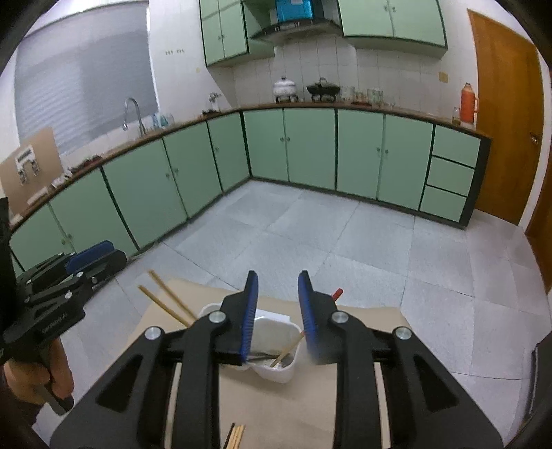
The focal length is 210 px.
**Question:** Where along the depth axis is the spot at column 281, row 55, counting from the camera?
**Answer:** Roughly 174.1 cm.

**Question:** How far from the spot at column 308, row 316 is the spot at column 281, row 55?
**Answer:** The distance is about 250.0 cm.

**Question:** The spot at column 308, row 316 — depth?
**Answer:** It's 9.0 cm away.

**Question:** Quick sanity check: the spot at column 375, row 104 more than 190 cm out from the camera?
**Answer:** No

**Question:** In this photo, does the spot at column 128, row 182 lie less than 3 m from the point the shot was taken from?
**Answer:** Yes

